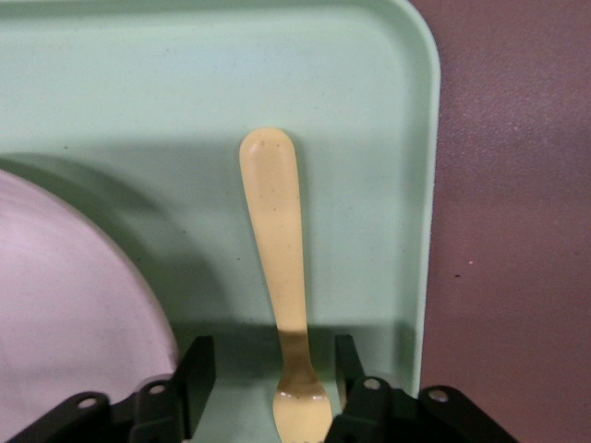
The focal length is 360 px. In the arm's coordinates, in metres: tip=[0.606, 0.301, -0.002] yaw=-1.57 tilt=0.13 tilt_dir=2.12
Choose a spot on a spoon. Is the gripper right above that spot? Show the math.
Spoon: at (302, 414)
Going straight down, the gripper lands at: (274, 352)
Offset right in the picture ≈ 0.014 m
Offset up in the picture ≈ -0.023 m
Picture right, in the arm's axes = (cos(yaw), sin(yaw)) = (cos(-1.57), sin(-1.57)) = (0.001, -1.000)
Picture up, in the arm's axes = (-sin(yaw), cos(yaw)) = (1.000, 0.001)
Move = offset right · picture right + offset up · picture up = 0.014 · (0.001, -1.000) + (-0.023) · (1.000, 0.001) = (-0.023, -0.014) m
New position = tip + move = (0.606, 0.301) + (-0.023, -0.014) = (0.583, 0.287) m
Length of the move = √((-0.023)² + (-0.014)²) = 0.027 m
Lined up (within 0.02 m)? 0.027 ≥ 0.02, so no
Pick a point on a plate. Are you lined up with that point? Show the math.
Plate: at (85, 327)
Going straight down, the gripper lands at: (274, 352)
Offset right in the picture ≈ -0.085 m
Offset up in the picture ≈ 0.014 m
Picture right, in the arm's axes = (cos(yaw), sin(yaw)) = (cos(-1.57), sin(-1.57)) = (0.001, -1.000)
Picture up, in the arm's axes = (-sin(yaw), cos(yaw)) = (1.000, 0.001)
Move = offset right · picture right + offset up · picture up = -0.085 · (0.001, -1.000) + 0.014 · (1.000, 0.001) = (0.014, 0.085) m
New position = tip + move = (0.606, 0.301) + (0.014, 0.085) = (0.620, 0.386) m
Length of the move = √(0.014² + 0.085²) = 0.086 m
Lined up (within 0.02 m)? 0.086 ≥ 0.02, so no
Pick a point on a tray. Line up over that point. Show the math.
Tray: at (132, 101)
Going straight down, the gripper lands at: (274, 352)
Offset right in the picture ≈ -0.054 m
Offset up in the picture ≈ 0.112 m
Picture right, in the arm's axes = (cos(yaw), sin(yaw)) = (cos(-1.57), sin(-1.57)) = (0.001, -1.000)
Picture up, in the arm's axes = (-sin(yaw), cos(yaw)) = (1.000, 0.001)
Move = offset right · picture right + offset up · picture up = -0.054 · (0.001, -1.000) + 0.112 · (1.000, 0.001) = (0.112, 0.054) m
New position = tip + move = (0.606, 0.301) + (0.112, 0.054) = (0.718, 0.355) m
Length of the move = √(0.112² + 0.054²) = 0.124 m
Lined up before the move (within 0.02 m)? 0.124 ≥ 0.02, so no
